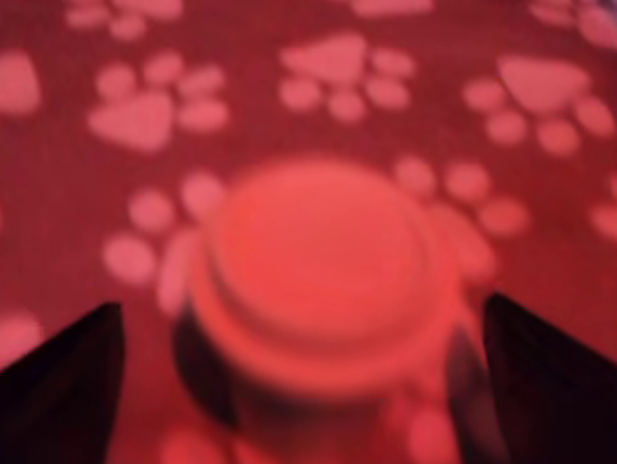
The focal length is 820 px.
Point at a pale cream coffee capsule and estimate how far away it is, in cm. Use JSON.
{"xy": [324, 280], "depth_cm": 10.4}
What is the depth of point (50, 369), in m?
0.104
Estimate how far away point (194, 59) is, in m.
0.199
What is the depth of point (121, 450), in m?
0.128
